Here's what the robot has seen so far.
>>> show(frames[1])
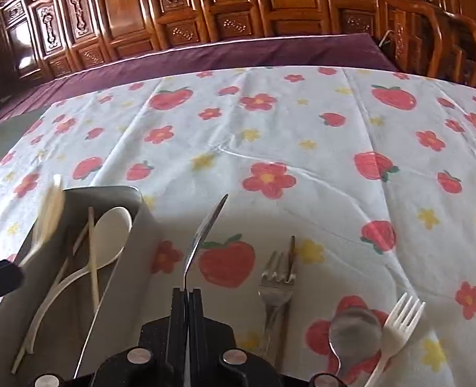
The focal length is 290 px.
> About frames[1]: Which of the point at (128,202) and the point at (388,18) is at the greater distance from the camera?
The point at (388,18) is further away.
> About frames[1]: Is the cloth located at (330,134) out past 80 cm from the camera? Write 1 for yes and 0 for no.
0
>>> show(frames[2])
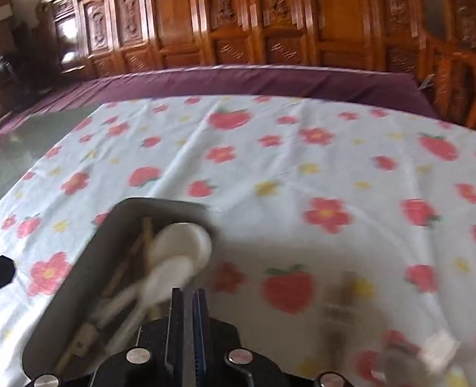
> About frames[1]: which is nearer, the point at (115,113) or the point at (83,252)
The point at (83,252) is closest.
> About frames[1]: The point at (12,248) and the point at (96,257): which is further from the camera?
It would be the point at (12,248).
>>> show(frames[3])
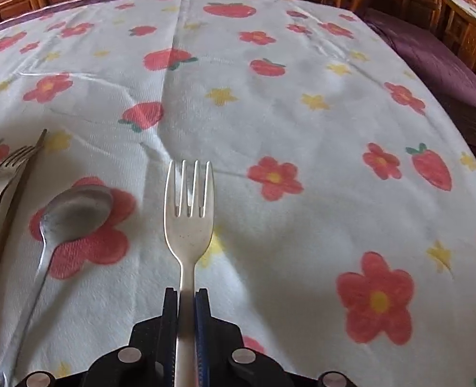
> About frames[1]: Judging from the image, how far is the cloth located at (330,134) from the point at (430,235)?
Around 17.7 cm, point to point.
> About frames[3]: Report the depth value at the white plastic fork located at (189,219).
It's 15.0 cm away.
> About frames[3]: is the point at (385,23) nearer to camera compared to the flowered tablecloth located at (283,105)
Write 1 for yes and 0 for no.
0
